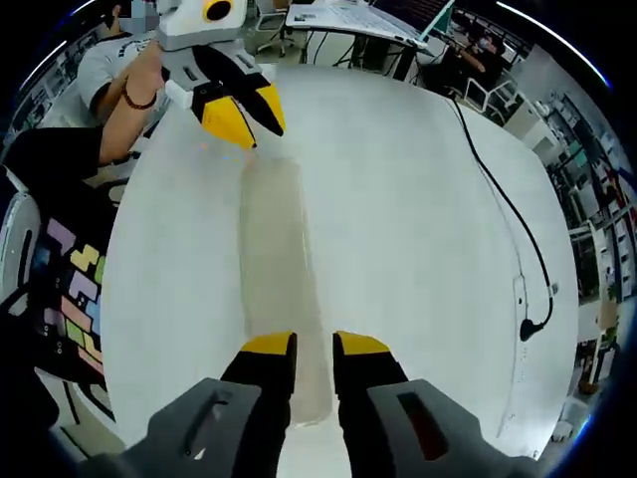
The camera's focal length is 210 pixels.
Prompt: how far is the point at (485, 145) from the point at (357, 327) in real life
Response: around 0.459 m

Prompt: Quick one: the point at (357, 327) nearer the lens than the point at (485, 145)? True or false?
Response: true

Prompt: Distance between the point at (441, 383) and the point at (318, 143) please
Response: around 0.317 m

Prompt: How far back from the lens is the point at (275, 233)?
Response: around 0.195 m

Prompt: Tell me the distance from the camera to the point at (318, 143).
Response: around 0.241 m

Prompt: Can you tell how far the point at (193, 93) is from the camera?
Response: around 0.109 m

